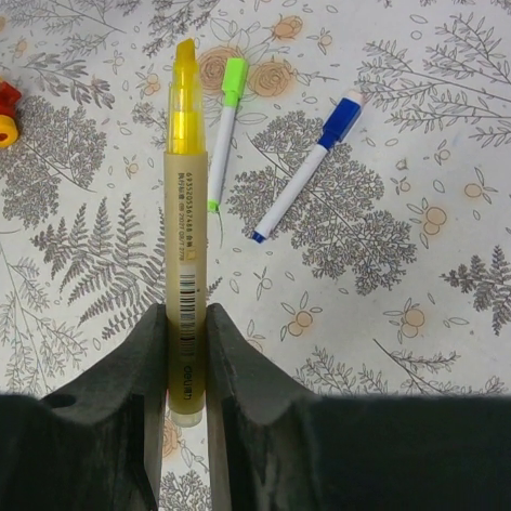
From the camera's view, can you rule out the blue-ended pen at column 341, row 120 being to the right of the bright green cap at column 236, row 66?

No.

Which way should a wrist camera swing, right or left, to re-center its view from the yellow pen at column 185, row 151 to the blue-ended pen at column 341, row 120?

Right.

